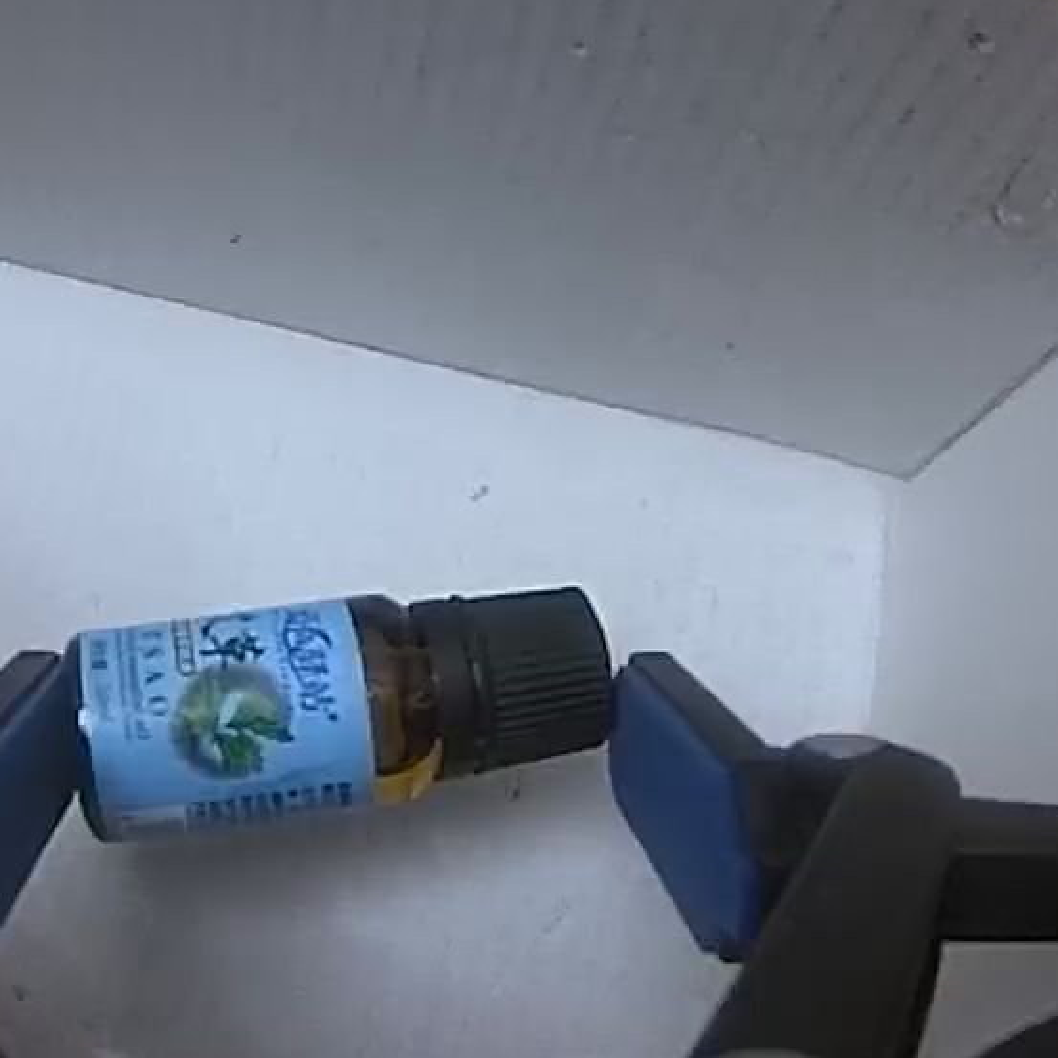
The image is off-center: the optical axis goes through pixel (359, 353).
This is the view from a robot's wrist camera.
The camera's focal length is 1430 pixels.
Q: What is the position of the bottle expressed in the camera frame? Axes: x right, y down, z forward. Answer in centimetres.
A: -0.8, 3.6, 13.7
